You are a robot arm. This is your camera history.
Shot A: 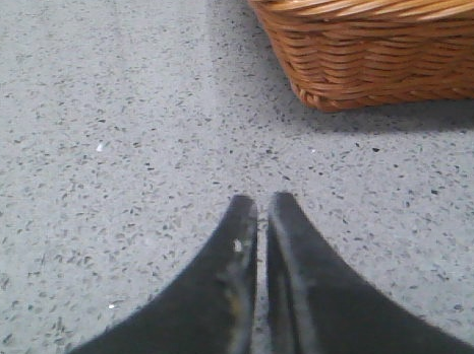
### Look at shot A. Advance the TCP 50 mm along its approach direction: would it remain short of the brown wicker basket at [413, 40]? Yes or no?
yes

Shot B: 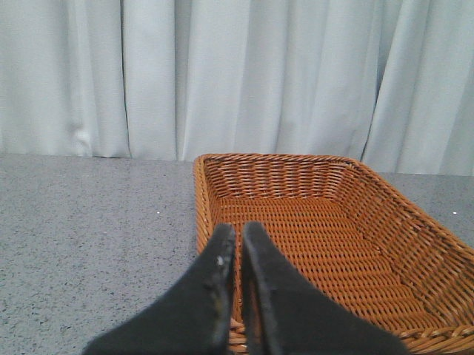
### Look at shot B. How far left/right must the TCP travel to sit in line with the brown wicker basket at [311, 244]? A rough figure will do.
right 87 mm

